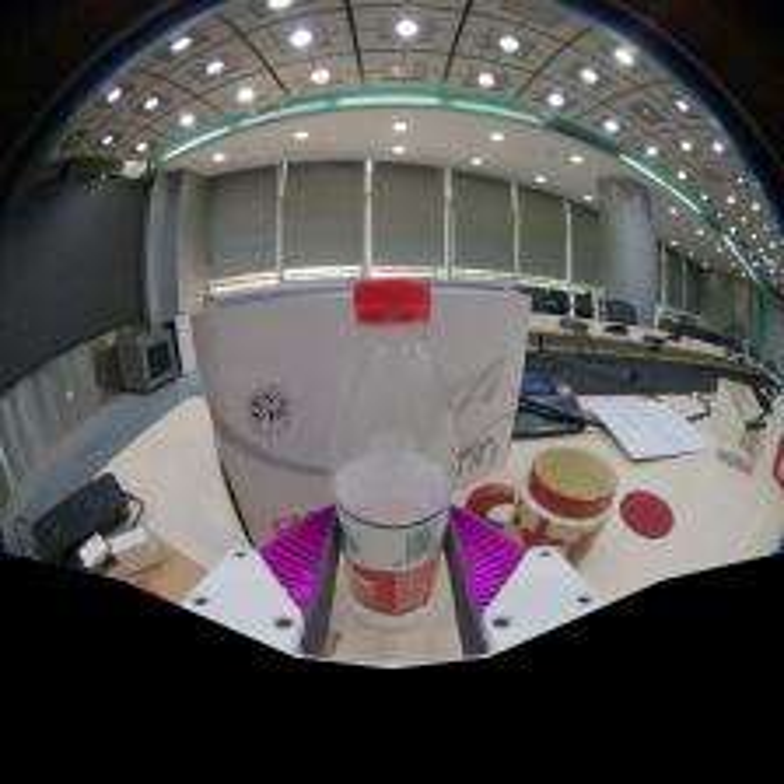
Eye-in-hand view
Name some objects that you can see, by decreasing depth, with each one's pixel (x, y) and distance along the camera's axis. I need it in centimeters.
- black office chair: [582, 302]; 515.8 cm
- black office chair: [558, 299]; 511.0 cm
- black office chair: [540, 302]; 474.9 cm
- black office chair: [614, 309]; 277.2 cm
- gray speaker: [145, 362]; 247.9 cm
- red and beige mug: [565, 498]; 18.2 cm
- white box: [274, 362]; 16.9 cm

